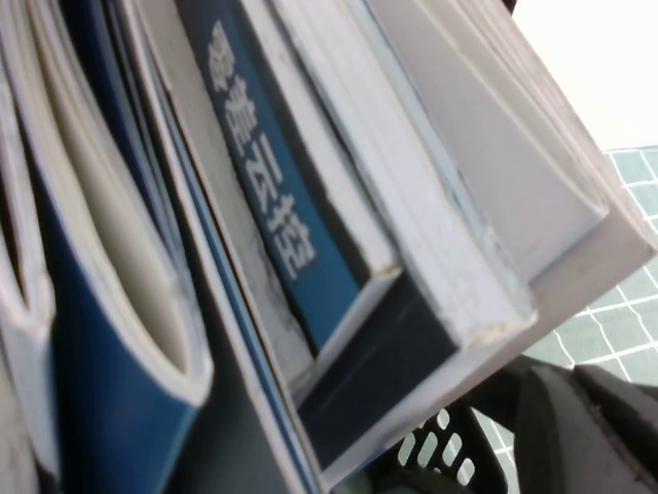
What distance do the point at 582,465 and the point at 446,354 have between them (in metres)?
0.023

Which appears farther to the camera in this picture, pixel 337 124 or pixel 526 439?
pixel 526 439

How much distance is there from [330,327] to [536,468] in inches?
1.76

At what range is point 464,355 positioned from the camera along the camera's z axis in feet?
0.248

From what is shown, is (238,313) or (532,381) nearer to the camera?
(238,313)

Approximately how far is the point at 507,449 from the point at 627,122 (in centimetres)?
41.6

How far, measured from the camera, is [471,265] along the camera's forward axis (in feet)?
0.260

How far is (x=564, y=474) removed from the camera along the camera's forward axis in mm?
79

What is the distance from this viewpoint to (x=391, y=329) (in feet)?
0.271

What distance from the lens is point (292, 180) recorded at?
89mm

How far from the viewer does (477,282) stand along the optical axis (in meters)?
0.078

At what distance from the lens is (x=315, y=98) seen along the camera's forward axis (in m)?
0.088

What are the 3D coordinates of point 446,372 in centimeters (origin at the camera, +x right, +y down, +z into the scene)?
(1.5, 1.5, 8.1)

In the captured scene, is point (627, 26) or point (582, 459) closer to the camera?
point (582, 459)

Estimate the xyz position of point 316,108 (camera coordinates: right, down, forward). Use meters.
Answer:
(-0.002, -0.020, 0.087)

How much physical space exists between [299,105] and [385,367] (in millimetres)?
38

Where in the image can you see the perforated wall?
(442, 453)

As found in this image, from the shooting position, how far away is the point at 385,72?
9.4 centimetres
